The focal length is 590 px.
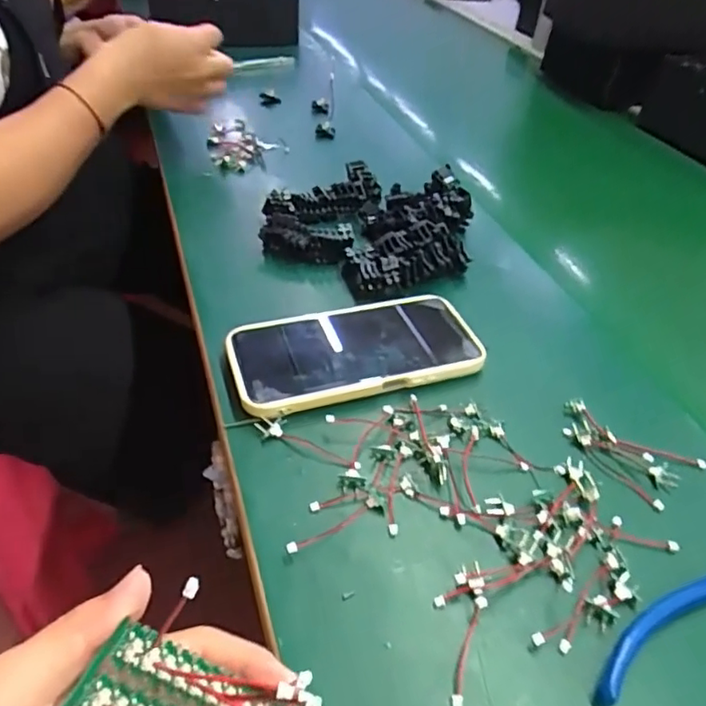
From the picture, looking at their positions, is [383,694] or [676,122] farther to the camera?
[676,122]

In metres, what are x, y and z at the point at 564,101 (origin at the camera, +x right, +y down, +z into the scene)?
(0.354, -0.420, 0.986)

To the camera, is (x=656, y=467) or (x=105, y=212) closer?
(x=656, y=467)

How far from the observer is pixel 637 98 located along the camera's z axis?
917 mm

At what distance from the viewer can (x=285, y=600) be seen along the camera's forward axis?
0.933 feet

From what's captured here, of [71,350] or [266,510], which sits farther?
[71,350]

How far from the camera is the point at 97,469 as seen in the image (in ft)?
2.234

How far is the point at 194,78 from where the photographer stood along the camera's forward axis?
59.2 centimetres

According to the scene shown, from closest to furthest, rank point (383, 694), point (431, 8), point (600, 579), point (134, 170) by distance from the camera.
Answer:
point (383, 694)
point (600, 579)
point (134, 170)
point (431, 8)

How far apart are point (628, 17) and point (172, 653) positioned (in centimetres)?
99.6

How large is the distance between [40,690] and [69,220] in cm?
48.3

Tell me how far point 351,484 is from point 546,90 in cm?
92.9

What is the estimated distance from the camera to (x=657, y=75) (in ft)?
2.887

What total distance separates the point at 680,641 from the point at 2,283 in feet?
1.895

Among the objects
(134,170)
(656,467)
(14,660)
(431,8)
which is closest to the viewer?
(14,660)

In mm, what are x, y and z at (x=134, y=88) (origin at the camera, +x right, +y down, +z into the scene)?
(-223, -270, 602)

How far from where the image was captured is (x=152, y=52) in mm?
588

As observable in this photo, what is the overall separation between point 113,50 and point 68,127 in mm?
133

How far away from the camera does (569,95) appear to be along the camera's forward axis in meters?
0.978

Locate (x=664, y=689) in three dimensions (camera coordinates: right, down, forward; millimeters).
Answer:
(142, 153, 269)

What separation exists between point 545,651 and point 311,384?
19.4 centimetres

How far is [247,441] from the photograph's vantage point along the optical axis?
35.7 cm

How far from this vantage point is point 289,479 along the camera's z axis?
1.114 feet
